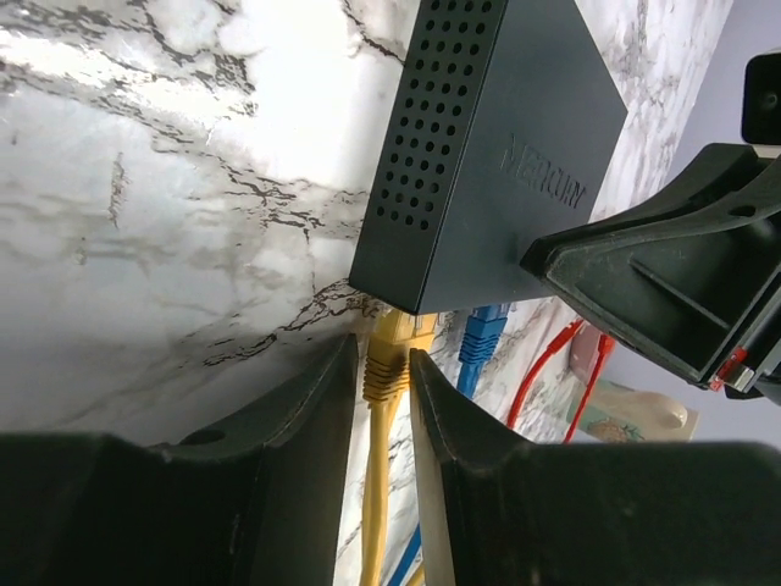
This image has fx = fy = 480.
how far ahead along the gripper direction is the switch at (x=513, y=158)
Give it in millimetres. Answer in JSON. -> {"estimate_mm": 45}
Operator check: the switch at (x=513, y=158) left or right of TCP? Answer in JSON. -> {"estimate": "right"}
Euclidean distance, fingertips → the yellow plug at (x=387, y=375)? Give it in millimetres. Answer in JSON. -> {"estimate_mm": 7}
